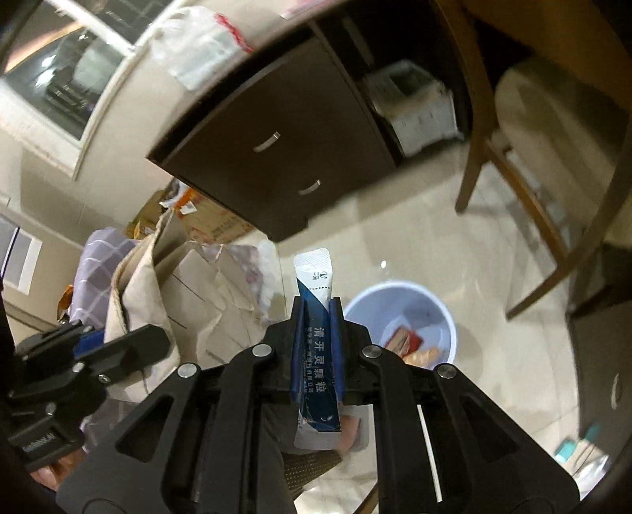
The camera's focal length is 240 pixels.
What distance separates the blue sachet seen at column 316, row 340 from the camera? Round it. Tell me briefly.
11 centimetres from the camera.
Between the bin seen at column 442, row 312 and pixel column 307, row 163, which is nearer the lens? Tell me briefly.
The bin seen at column 442, row 312 is in front.
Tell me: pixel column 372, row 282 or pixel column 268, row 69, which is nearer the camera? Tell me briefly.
Pixel column 268, row 69 is closer.
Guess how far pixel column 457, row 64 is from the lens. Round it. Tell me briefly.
I'd say 46 centimetres.
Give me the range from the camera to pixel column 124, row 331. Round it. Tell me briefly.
Pixel column 124, row 331 sits about 8 centimetres away.
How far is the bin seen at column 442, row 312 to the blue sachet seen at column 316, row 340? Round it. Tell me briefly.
Somewhere around 36 centimetres.
